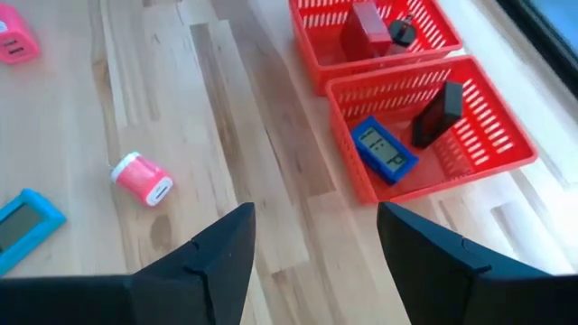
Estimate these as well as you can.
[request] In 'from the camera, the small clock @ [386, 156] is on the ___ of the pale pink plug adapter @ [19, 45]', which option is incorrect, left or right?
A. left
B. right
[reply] A
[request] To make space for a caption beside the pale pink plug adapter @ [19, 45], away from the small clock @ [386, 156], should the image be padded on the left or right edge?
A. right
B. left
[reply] B
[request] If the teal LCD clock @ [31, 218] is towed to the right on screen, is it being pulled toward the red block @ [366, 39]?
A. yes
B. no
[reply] A
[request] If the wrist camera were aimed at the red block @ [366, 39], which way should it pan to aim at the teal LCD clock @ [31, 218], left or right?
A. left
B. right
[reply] A
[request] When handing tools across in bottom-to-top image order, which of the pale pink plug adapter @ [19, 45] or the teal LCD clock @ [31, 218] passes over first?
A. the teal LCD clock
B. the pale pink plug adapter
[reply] A
